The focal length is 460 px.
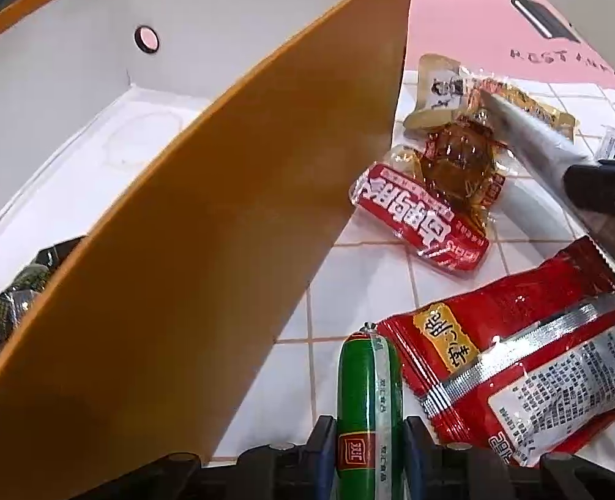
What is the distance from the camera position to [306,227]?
0.585 ft

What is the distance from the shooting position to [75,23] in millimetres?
252

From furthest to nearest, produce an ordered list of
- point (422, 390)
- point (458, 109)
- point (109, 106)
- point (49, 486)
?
point (109, 106), point (458, 109), point (422, 390), point (49, 486)

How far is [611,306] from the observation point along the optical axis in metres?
0.169

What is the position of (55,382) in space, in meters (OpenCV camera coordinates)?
(-0.050, 0.023, 0.077)

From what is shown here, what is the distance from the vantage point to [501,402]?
149mm

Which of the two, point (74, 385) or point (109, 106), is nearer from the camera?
point (74, 385)

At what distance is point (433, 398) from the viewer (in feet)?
0.521

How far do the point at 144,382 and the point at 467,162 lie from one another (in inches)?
8.06

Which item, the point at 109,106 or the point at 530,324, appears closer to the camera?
the point at 530,324

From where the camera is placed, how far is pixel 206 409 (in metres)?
0.147

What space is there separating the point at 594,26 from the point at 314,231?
1.643 feet

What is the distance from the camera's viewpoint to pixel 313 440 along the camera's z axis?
122 mm

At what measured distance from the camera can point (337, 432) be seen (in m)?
0.137

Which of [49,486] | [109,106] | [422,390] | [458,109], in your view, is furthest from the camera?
[109,106]

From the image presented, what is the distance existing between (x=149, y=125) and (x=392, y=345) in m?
0.229

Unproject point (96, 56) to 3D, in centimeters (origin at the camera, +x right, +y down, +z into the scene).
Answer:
(-15.3, -14.1, 28.2)

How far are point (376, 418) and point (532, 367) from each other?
0.066 m

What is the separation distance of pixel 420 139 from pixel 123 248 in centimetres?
21.9

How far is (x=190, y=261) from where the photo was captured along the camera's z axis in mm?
111

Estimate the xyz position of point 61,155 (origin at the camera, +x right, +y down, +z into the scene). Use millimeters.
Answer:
(-173, -71, 284)

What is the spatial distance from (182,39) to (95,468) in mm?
264
